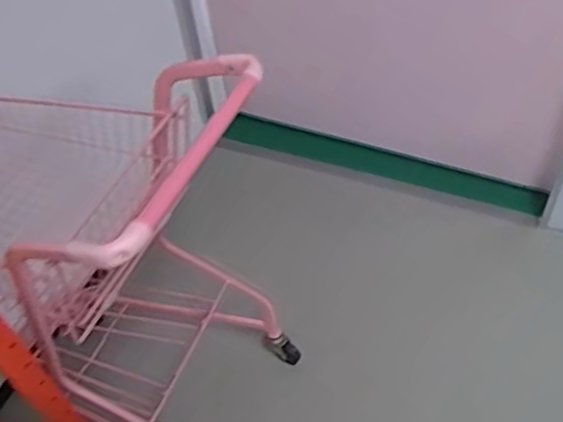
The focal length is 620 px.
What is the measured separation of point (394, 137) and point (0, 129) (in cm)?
129.1

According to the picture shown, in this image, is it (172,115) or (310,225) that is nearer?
(172,115)

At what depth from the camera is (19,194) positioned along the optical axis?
1343mm

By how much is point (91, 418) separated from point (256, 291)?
18.37 inches

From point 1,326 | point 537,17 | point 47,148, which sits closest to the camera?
point 1,326

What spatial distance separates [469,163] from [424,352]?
748 millimetres

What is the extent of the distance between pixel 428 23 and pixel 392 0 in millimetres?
139

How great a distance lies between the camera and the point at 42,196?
135.3 centimetres

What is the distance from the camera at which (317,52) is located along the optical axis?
211.7 cm

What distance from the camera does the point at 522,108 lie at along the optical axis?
6.651ft

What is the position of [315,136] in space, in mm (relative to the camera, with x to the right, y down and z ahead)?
(127, -263, 2255)

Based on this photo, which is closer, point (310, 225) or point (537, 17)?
point (310, 225)

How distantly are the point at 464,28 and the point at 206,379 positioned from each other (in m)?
1.342

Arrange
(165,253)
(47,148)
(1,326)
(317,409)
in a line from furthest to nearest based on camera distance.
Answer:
(317,409), (165,253), (47,148), (1,326)

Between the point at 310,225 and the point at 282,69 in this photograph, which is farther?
the point at 282,69

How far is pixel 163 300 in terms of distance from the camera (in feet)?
5.272

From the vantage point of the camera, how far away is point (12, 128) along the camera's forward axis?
1323 millimetres

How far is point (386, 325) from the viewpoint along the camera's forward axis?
1764 millimetres

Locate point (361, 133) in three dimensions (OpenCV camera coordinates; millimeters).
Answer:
(288, -274, 2220)

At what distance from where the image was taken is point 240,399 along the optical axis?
165.9 centimetres

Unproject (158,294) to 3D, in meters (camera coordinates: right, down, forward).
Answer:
(-0.298, 0.209, 1.598)

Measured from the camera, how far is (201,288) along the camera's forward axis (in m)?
1.607

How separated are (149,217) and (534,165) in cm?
159.4
